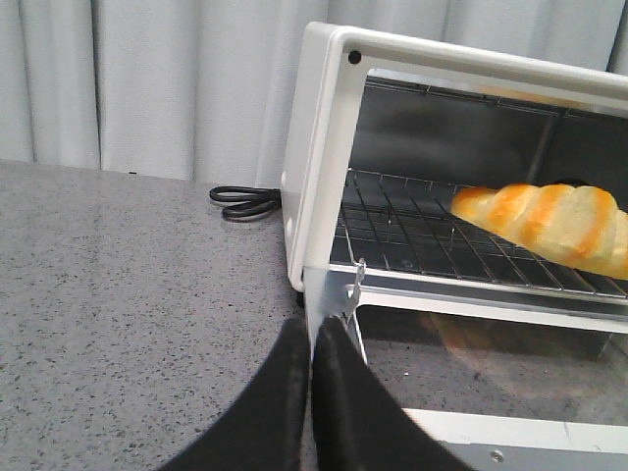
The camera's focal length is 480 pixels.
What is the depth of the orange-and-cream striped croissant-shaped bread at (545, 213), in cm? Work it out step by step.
Actual size ≈ 5.2 cm
Edge pixels: (536, 253), (553, 185)
Size in the image = √((553 - 536)² + (253 - 185)²) = 70 px
Distance = focal length · actual size / size in the image = 480 · 5.2 / 70 = 35.7 cm
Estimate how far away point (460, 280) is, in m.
0.369
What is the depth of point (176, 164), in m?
0.594
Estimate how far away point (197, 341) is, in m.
0.320
